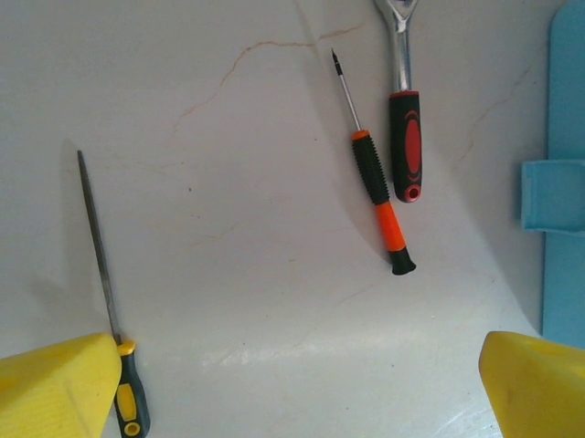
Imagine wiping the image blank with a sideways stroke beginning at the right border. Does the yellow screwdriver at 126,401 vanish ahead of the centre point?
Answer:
no
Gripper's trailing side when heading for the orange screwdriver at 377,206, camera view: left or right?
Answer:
left
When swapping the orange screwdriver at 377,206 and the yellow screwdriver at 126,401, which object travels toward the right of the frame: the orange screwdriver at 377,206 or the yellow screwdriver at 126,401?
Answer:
the yellow screwdriver
